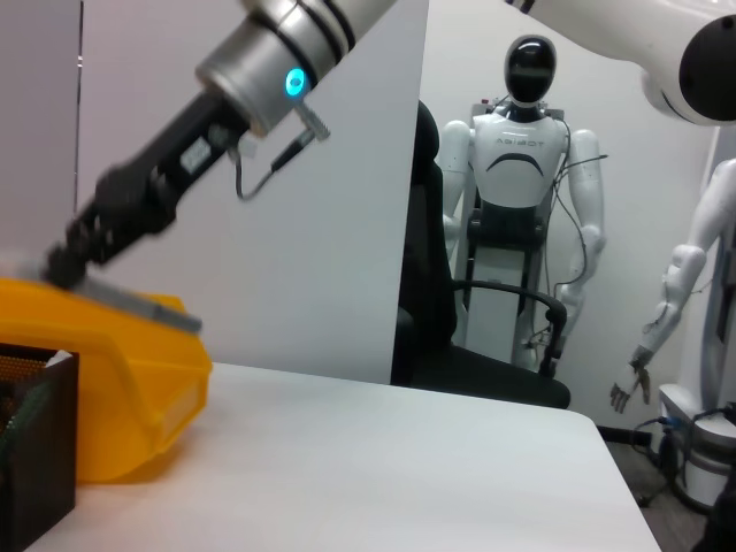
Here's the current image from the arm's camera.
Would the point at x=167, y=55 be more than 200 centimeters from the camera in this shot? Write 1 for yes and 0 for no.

0

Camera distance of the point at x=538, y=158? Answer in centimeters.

227.2 centimeters

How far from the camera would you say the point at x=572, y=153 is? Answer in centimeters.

227.3 centimeters

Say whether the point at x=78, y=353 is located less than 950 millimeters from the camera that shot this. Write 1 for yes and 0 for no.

1

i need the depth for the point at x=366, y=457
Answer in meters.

0.610 meters

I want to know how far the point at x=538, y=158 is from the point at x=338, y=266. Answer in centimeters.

158.1 centimeters

